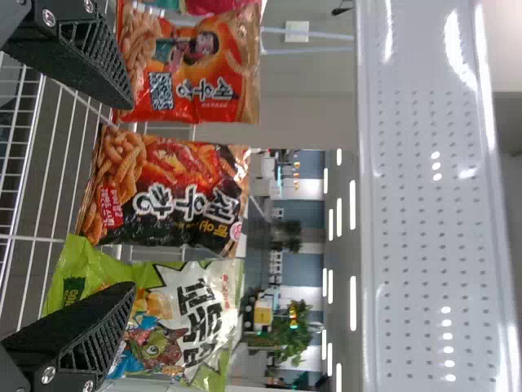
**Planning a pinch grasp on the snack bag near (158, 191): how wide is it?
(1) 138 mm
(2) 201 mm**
1

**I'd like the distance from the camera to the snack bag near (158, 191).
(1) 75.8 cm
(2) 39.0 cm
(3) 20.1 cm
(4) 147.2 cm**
2

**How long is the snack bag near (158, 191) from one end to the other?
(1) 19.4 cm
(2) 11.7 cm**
1

